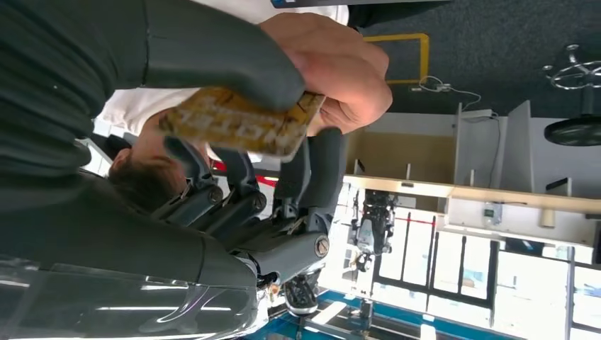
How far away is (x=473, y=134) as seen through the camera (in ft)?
8.944

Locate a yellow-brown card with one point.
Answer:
[242, 123]

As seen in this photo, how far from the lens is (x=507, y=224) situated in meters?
2.518

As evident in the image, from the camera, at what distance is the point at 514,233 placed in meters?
2.495

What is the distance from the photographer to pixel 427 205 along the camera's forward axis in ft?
15.354

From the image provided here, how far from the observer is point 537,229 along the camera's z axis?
2.443 metres

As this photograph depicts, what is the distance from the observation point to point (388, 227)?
13.885 feet

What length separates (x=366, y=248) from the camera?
4.182 m

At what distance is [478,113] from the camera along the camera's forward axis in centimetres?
266.1
